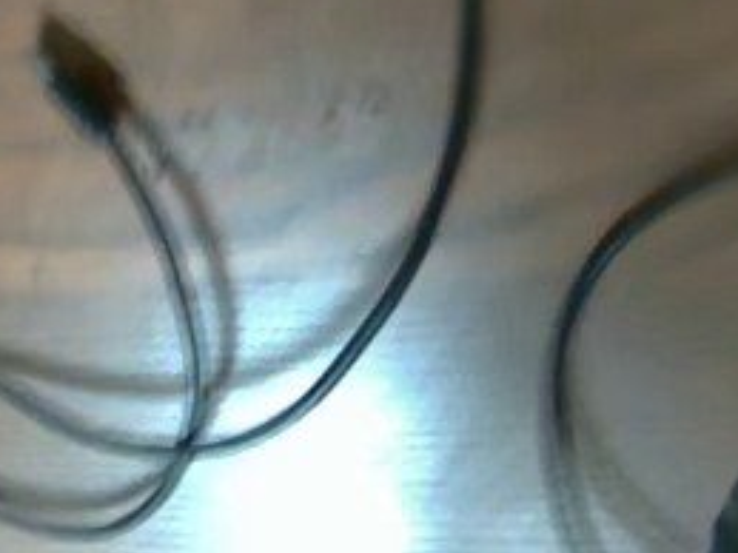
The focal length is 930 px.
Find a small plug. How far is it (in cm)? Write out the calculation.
Location: (84, 78)
Edges: (38, 36), (118, 117)
Apparent size = √((118 − 38)² + (117 − 36)²) = 114 px
Physical size ≈ 3.3 cm
Distance = focal length × physical size / apparent size = 930 × 3.3 / 114 = 26.9 cm
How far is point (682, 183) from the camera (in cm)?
22.9
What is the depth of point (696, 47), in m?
0.219
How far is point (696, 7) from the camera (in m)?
0.216
